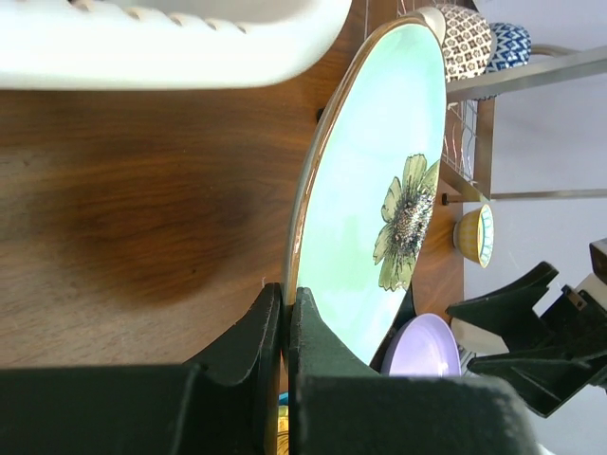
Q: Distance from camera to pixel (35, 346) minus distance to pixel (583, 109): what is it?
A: about -471mm
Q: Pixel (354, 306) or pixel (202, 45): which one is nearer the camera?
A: pixel (202, 45)
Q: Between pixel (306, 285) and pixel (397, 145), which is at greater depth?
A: pixel (397, 145)
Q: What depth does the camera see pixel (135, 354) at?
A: about 241mm
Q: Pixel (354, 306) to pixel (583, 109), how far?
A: about 702mm
